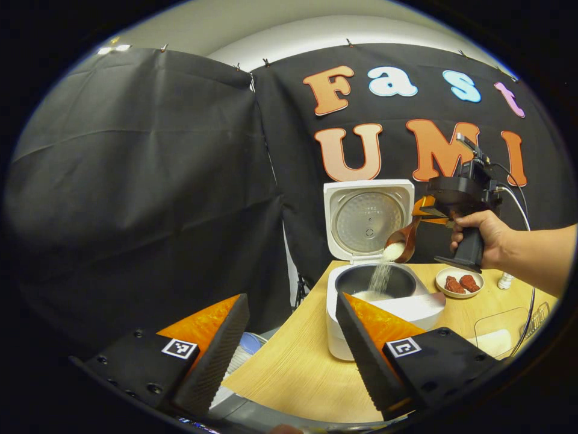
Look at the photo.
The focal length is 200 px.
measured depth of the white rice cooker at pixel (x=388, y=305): 27.6 cm
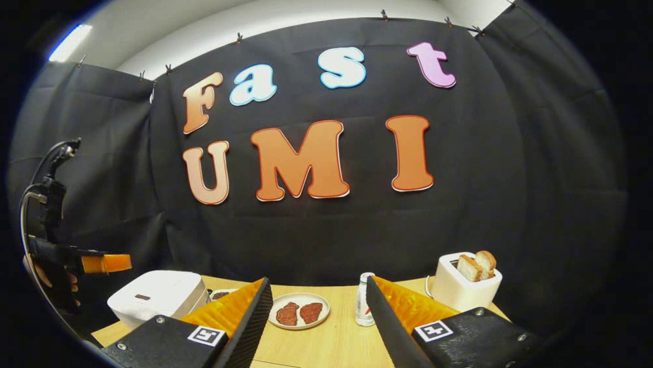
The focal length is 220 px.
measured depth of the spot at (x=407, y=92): 69.5 cm
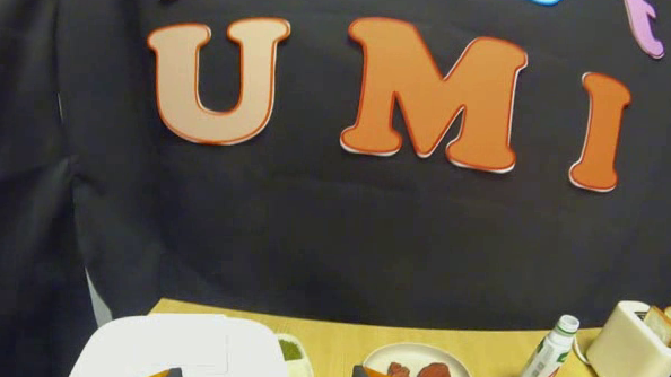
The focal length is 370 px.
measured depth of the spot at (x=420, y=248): 72.7 cm
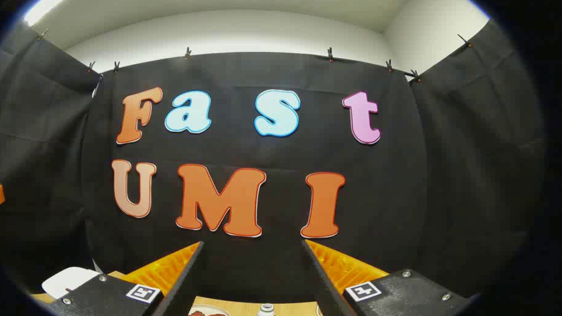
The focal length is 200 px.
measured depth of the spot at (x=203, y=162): 73.7 cm
